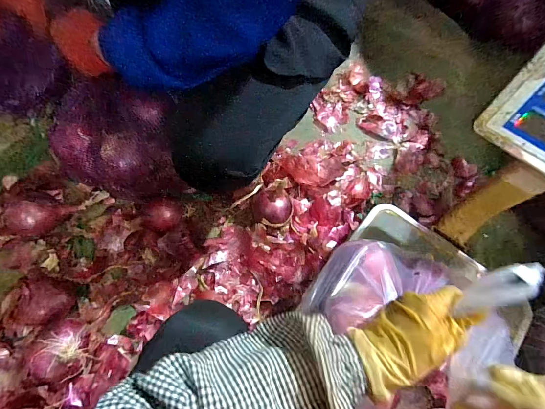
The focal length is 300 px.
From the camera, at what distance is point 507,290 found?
0.24m

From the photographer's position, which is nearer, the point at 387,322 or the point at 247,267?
the point at 387,322

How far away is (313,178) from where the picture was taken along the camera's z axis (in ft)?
2.15

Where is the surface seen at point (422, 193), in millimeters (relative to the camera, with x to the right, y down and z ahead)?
(334, -25, 662)

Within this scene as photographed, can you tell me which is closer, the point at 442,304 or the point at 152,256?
the point at 442,304

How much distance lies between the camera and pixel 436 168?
69.1 centimetres

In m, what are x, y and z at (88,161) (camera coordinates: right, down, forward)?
(-0.310, -0.072, 0.501)

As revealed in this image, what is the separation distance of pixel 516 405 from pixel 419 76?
80.7 cm

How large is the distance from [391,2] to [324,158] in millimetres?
490

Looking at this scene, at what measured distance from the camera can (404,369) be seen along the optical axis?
250 millimetres

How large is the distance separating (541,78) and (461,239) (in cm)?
32.8

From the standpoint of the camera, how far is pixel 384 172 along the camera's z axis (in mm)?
689

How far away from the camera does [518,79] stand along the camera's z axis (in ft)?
1.10

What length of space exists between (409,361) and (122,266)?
55.3 centimetres

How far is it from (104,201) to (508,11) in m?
1.04

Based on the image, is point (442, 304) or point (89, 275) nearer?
point (442, 304)

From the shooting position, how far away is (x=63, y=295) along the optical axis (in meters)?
0.54

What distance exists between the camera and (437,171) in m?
0.69

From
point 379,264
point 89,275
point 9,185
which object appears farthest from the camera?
point 9,185

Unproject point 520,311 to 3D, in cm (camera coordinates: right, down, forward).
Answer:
(40.2, 17.3, 48.2)

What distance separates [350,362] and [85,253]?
0.60 metres

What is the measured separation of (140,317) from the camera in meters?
0.56

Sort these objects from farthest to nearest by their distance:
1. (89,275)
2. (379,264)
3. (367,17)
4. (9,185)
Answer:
(367,17) → (9,185) → (89,275) → (379,264)
